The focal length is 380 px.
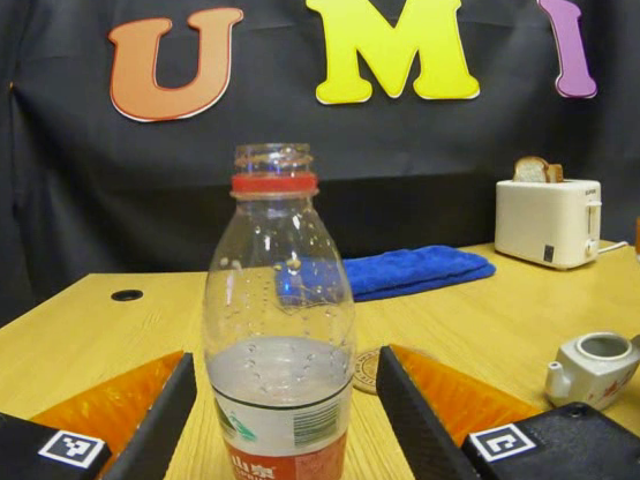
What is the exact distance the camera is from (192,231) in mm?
629

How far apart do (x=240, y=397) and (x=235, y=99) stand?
59.4cm

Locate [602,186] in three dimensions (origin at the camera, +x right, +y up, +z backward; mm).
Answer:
(617, 109, -620)

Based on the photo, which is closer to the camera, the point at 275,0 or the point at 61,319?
the point at 61,319

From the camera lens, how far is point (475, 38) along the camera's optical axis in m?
0.598

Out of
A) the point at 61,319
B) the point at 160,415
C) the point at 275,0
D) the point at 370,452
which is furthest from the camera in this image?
the point at 275,0

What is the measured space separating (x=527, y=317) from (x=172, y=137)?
24.64 inches

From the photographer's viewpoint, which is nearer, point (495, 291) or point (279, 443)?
point (279, 443)

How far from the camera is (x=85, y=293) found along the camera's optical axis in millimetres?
476

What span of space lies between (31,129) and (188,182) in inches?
14.11

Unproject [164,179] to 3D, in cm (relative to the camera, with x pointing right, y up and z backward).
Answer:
(-27.1, 11.7, -59.4)

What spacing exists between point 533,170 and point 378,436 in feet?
1.906

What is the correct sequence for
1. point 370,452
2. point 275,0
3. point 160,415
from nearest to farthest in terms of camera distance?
point 160,415, point 370,452, point 275,0

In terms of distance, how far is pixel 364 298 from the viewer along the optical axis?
463 mm

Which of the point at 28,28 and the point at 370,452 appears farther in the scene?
the point at 28,28

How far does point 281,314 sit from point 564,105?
81.8 centimetres

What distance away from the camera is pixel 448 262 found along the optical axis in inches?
20.64

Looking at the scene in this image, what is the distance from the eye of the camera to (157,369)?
0.129m

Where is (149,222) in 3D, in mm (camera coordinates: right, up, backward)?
(-306, 32, -613)

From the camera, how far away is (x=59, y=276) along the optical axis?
1.934 feet

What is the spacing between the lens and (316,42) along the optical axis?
581mm

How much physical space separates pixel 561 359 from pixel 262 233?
0.222 meters

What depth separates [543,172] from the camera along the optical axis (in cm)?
55.6
